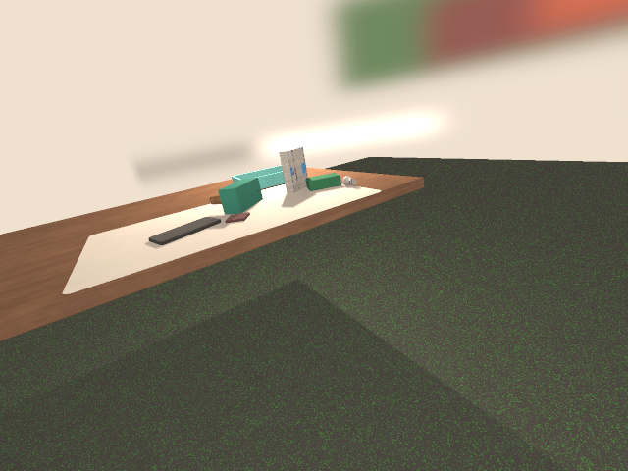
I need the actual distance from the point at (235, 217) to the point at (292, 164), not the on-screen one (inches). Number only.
10.3
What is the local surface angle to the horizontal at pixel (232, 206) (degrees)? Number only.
90
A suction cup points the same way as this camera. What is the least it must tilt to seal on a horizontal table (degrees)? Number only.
69
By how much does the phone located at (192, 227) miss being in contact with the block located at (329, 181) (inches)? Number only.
10.8
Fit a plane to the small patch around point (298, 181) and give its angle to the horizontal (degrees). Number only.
90
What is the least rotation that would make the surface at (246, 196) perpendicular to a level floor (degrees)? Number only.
0
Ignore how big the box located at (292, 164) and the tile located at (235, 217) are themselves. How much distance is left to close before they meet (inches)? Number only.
7.8
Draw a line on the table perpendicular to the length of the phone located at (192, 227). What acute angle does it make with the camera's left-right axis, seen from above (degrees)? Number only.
44
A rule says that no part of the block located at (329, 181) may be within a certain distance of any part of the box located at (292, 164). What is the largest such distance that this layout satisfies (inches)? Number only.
0.5
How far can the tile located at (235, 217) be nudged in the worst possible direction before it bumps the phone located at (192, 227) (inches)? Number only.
0.6
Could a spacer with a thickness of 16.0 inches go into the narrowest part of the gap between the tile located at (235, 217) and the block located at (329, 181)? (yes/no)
no
